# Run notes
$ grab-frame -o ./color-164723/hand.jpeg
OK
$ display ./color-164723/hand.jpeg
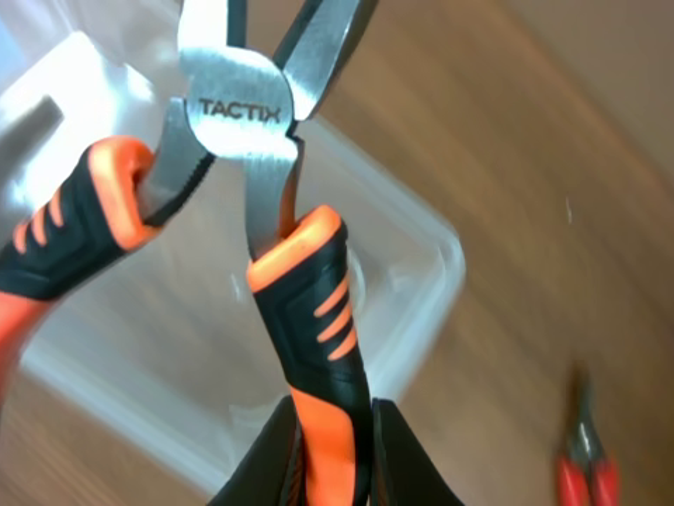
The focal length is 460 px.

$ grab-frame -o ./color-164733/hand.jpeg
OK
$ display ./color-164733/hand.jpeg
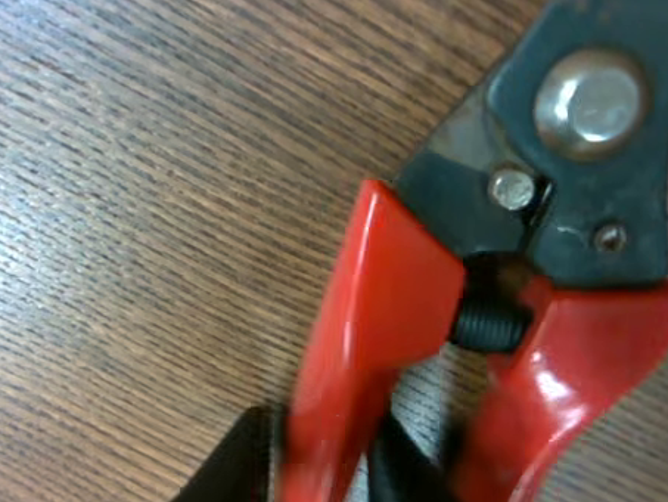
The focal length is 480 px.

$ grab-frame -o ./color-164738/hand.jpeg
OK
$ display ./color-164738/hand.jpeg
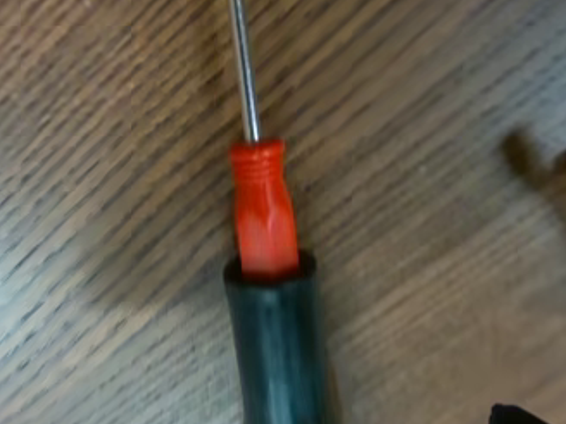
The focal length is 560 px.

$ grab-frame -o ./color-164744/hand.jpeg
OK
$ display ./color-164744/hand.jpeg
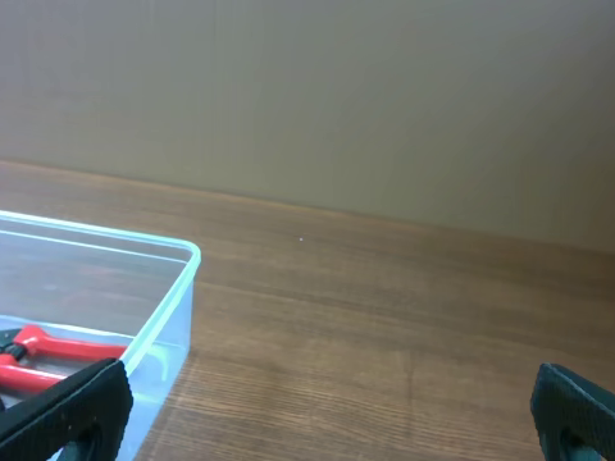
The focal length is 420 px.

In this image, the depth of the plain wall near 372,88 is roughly 22.1 in.
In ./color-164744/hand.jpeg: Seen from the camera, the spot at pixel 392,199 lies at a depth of 24.7 in.
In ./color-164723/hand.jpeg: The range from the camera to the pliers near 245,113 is 3.0 in.
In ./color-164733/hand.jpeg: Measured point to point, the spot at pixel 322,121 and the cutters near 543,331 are 1.9 in apart.
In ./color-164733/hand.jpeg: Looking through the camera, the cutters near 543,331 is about 2.9 in away.
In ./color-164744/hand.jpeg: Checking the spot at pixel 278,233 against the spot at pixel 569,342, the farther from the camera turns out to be the spot at pixel 278,233.
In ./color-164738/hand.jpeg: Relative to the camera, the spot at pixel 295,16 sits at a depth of 4.1 in.
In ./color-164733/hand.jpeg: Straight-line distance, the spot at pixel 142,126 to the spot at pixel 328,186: 1.3 in.
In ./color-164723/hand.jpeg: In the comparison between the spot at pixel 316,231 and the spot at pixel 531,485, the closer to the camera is the spot at pixel 316,231.
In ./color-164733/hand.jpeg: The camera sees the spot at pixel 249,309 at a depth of 3.5 in.
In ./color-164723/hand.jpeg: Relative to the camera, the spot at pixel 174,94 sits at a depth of 13.4 in.
